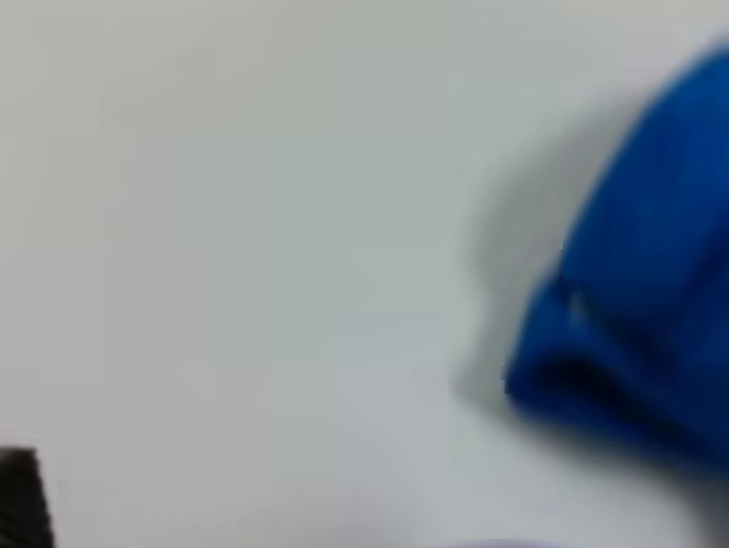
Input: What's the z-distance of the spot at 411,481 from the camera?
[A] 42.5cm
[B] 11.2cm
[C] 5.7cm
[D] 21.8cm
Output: [D] 21.8cm
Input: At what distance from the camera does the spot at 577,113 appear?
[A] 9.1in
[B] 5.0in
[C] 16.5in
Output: [A] 9.1in
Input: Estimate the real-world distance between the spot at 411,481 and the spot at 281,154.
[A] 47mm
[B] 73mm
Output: [B] 73mm
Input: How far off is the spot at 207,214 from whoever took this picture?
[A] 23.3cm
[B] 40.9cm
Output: [A] 23.3cm
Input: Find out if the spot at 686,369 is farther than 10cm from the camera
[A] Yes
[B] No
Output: [A] Yes
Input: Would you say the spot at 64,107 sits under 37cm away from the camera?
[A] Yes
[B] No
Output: [A] Yes
